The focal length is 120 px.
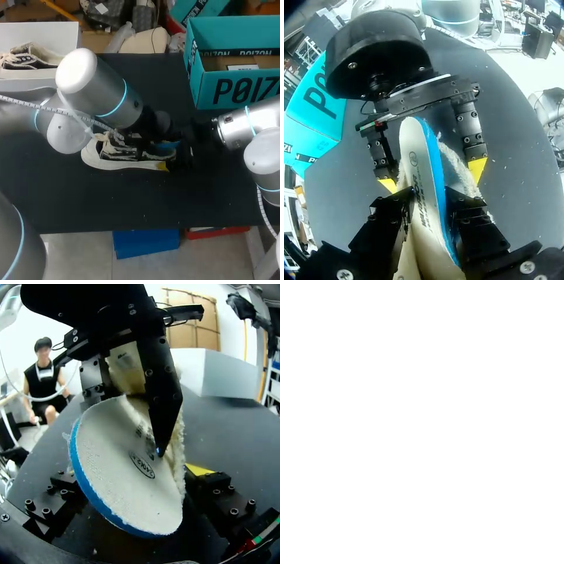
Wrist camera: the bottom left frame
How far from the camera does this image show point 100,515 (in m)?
0.084

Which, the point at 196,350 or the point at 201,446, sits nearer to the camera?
the point at 201,446

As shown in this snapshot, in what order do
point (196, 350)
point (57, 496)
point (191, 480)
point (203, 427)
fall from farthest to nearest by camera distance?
1. point (196, 350)
2. point (203, 427)
3. point (191, 480)
4. point (57, 496)

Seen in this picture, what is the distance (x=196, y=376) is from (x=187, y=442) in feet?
0.852

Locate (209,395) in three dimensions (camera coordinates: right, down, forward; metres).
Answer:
(0.210, -0.087, 0.324)

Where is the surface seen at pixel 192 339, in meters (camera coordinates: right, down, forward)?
(0.606, -0.990, 1.098)

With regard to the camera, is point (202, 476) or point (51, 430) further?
point (51, 430)

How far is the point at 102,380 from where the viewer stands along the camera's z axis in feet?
0.370

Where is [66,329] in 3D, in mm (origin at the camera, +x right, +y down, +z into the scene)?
(-944, -1194, 999)

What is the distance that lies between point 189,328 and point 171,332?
0.255 meters

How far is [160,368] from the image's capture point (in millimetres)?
89

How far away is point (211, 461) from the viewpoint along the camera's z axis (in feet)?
0.425

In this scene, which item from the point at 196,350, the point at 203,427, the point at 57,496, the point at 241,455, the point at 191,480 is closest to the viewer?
the point at 57,496

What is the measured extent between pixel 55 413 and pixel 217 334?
223.3 cm

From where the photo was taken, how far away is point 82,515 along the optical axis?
0.081m

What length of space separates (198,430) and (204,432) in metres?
0.012

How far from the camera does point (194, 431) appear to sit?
0.612 feet

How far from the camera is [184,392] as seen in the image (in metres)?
0.357

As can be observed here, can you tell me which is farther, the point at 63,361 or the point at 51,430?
the point at 51,430

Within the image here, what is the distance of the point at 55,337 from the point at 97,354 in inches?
69.78

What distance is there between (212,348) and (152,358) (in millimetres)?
1654

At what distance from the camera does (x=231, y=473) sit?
108mm

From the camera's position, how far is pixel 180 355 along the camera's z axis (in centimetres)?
40.5
